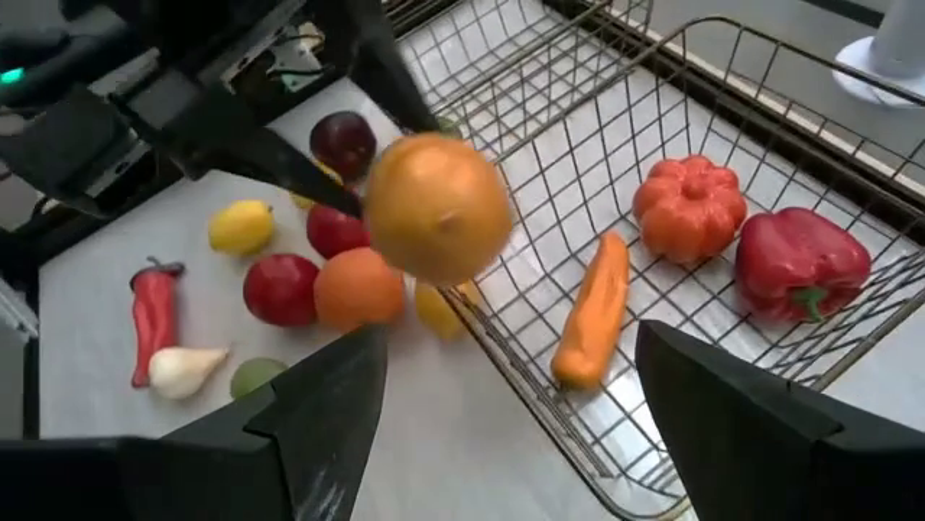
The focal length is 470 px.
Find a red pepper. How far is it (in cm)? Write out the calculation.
Location: (802, 261)
Edge pixels: (801, 320), (805, 208)
Size in the image = √((805 − 801)² + (320 − 208)²) = 112 px
Actual size ≈ 7.7 cm
Depth = focal length × actual size ÷ size in the image = 470 × 7.7 ÷ 112 = 32.3 cm
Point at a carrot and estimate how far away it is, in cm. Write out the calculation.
Location: (593, 310)
Edge pixels: (574, 304), (621, 322)
Size in the image = √((621 − 574)² + (322 − 304)²) = 50 px
Actual size ≈ 3.6 cm
Depth = focal length × actual size ÷ size in the image = 470 × 3.6 ÷ 50 = 33.8 cm
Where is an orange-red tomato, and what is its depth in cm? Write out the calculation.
Location: (688, 207)
Edge pixels: (664, 257), (711, 162)
Size in the image = √((711 − 664)² + (257 − 162)²) = 106 px
Actual size ≈ 7.9 cm
Depth = focal length × actual size ÷ size in the image = 470 × 7.9 ÷ 106 = 35.0 cm
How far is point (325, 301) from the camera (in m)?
0.379
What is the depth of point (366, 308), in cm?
37.4
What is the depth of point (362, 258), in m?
0.386
